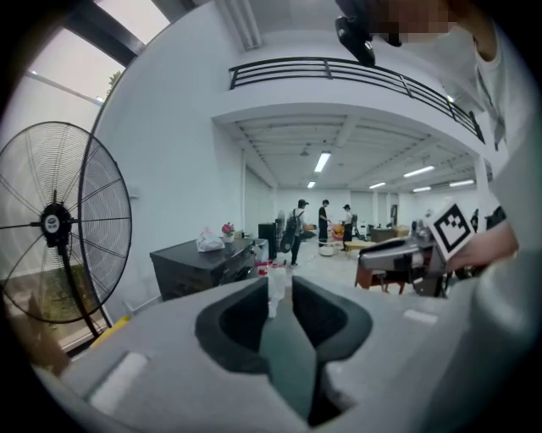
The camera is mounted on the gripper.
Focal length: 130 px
Find the depth of the spot at (x=382, y=139). [feet]
=> 6.1
distance camera the spot at (x=251, y=255)
[feet]
=> 3.0
which of the spot at (x=240, y=194) and the spot at (x=244, y=273) does the camera see from farther away
=> spot at (x=240, y=194)
Figure out the depth difference between the spot at (x=345, y=198) and the closer spot at (x=235, y=109)
[feet]
=> 11.7
What's the range from the camera to the spot at (x=369, y=132) in feet?
=> 5.8
